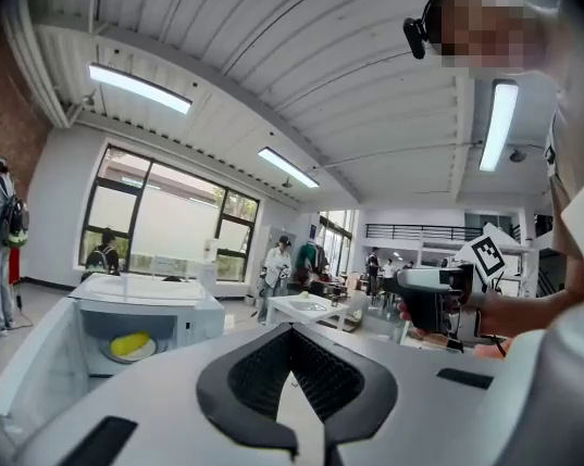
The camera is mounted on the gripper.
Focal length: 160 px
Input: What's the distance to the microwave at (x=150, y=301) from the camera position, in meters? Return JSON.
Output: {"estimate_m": 0.36}
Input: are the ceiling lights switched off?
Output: no, the ceiling lights are on.
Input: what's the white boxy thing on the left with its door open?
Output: it's a microwave.
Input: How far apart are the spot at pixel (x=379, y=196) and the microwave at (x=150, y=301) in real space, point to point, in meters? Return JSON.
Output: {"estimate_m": 4.02}
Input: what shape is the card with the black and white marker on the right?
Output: square
